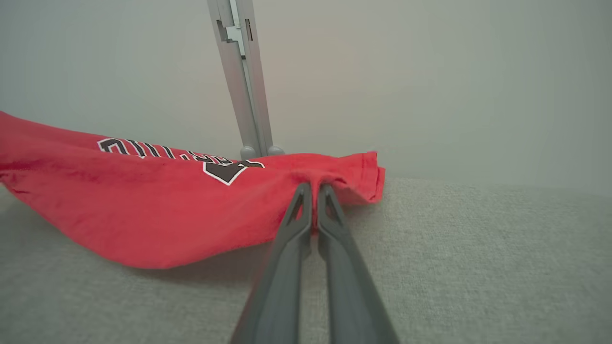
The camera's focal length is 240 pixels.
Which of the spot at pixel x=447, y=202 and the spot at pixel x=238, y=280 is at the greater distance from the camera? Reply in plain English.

Looking at the spot at pixel x=447, y=202 and the spot at pixel x=238, y=280, the one further back is the spot at pixel x=447, y=202.

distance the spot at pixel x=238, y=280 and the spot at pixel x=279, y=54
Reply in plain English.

The spot at pixel x=238, y=280 and the spot at pixel x=279, y=54 sit about 41.5 centimeters from each other.

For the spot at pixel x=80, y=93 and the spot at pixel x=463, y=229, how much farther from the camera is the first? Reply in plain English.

The difference in camera distance, the spot at pixel x=80, y=93 minus the spot at pixel x=463, y=229, is 35.2 centimeters.

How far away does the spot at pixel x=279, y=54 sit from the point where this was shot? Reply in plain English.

The camera sees the spot at pixel x=279, y=54 at a depth of 44.9 centimeters.

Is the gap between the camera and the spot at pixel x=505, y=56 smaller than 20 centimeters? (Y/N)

N

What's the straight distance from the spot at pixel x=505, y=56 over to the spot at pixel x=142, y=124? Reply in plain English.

The estimated distance from the spot at pixel x=142, y=124 to the spot at pixel x=505, y=56 is 78.9 centimeters.

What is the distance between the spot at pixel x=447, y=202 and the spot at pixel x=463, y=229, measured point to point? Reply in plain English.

From the spot at pixel x=447, y=202 to the spot at pixel x=463, y=229 it is 3.7 centimeters.

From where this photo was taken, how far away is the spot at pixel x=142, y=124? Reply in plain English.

The camera is separated from the spot at pixel x=142, y=124 by 58.3 centimeters.

